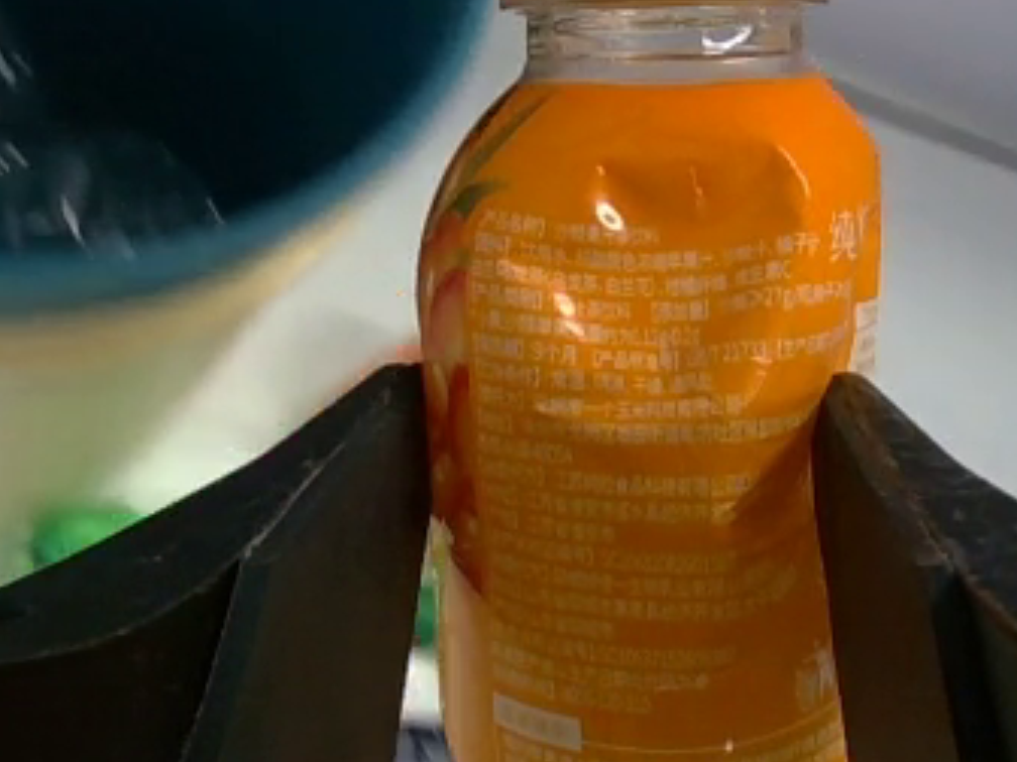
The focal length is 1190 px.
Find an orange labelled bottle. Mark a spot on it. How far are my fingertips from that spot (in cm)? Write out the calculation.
Where the fingertips would meet: at (624, 394), depth ≈ 14.9 cm
Orange labelled bottle: at (646, 294), depth ≈ 12.4 cm
Forward = object depth - fingertip depth = 12.4 - 14.9 = -2.5 cm
Right of the fingertips ≈ 0.3 cm
Down from the fingertips ≈ -1.3 cm
Total distance = √(forward² + right² + down²) = √((-2.5)² + 0.3² + (-1.3)²) = 2.8 cm
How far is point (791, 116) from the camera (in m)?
0.13
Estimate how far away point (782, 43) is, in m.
0.14
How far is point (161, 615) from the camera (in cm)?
7.2
